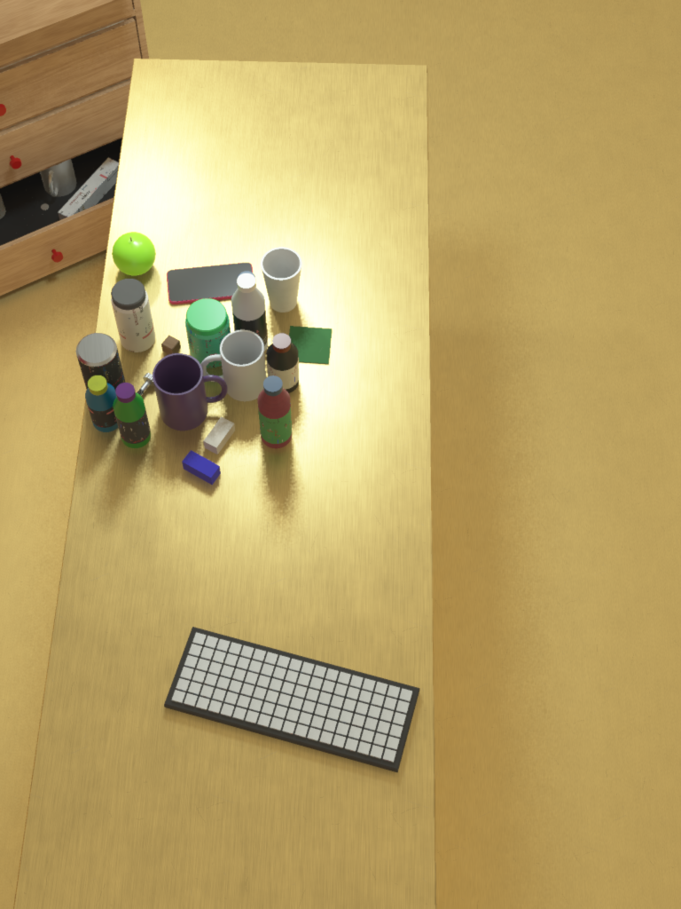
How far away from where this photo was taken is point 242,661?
2017 mm

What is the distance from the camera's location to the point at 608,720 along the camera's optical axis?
265.5 centimetres

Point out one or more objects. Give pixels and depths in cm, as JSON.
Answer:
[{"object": "mug", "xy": [181, 380], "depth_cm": 224.7}, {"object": "block", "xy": [201, 467], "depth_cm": 217.5}]

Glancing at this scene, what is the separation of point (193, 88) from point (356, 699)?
1.29 m

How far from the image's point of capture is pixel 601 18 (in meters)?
3.64

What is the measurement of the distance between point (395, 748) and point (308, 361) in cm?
69.8

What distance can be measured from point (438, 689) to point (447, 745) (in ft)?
0.38

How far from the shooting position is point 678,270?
321.6 centimetres

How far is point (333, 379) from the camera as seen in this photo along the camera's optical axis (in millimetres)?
2291

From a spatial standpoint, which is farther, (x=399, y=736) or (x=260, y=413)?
(x=260, y=413)

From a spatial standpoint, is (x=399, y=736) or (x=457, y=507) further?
(x=457, y=507)

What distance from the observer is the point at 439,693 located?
2680 millimetres

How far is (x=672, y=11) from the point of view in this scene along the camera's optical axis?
3.66 metres

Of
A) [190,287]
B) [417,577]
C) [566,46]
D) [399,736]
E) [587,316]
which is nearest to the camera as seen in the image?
[399,736]

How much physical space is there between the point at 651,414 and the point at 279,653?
4.334ft

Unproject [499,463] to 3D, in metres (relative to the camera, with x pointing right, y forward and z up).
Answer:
(0.349, 2.946, -0.020)

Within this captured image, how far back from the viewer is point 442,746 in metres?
2.63

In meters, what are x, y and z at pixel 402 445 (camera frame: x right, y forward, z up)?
(0.102, 2.227, 0.015)
